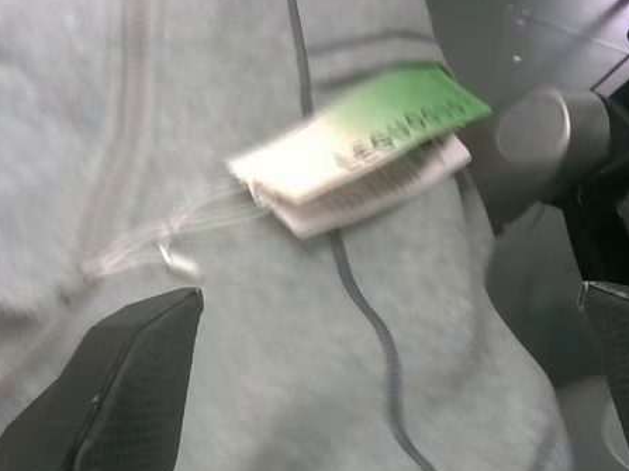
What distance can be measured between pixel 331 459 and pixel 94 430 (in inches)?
5.16

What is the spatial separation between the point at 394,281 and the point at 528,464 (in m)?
0.09

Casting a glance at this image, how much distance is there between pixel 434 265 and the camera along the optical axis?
23.5 cm

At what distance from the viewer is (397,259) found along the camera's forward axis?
9.09 inches

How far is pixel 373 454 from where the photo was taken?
184mm

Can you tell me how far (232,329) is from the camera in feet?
0.65

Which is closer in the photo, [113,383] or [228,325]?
[113,383]

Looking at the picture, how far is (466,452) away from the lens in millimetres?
197

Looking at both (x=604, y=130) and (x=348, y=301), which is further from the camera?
(x=604, y=130)

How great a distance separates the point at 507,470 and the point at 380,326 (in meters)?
0.07

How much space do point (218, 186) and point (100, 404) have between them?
17.3 centimetres

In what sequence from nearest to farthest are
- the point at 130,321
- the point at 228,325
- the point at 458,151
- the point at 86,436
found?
the point at 86,436 → the point at 130,321 → the point at 228,325 → the point at 458,151

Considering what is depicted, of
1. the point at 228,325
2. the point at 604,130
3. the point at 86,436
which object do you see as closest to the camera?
the point at 86,436

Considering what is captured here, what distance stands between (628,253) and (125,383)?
36.4 cm

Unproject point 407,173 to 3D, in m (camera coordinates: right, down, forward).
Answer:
(0.042, -0.028, 0.250)

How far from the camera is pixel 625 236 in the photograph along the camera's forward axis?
1.163 feet

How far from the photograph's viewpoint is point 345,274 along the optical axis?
22.1 cm

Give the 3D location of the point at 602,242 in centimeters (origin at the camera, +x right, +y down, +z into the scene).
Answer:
(20.2, 0.5, 38.0)

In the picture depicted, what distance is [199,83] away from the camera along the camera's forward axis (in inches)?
10.26

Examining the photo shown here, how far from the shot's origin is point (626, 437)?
8.7 centimetres

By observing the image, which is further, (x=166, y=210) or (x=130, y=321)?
(x=166, y=210)

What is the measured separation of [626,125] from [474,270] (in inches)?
9.84

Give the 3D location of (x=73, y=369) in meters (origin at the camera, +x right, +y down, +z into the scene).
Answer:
(-0.031, 0.017, 0.071)
